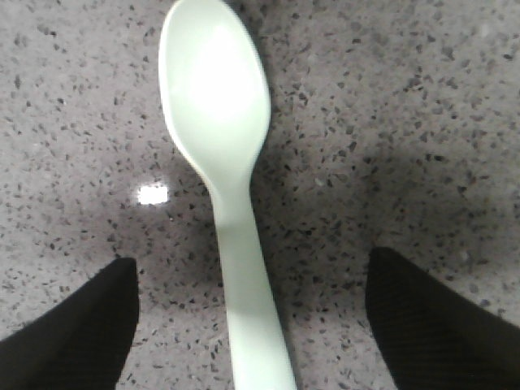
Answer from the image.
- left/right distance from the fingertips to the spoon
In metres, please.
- left: 0.011 m
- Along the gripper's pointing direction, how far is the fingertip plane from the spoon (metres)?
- about 0.020 m
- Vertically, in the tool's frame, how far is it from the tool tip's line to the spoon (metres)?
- up: 0.056 m
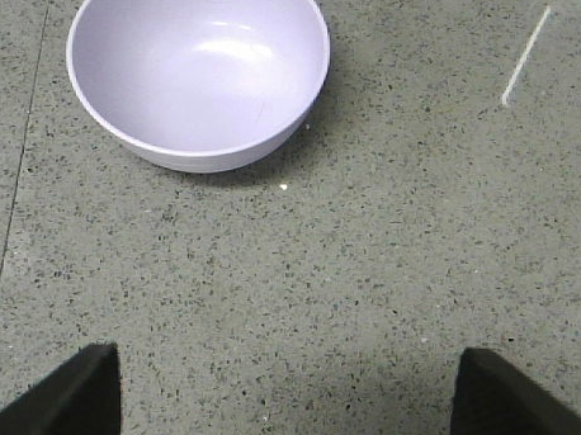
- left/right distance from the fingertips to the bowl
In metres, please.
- left: 0.052 m
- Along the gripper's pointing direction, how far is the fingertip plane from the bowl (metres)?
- about 0.287 m
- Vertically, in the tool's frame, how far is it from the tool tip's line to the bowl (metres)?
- up: 0.039 m
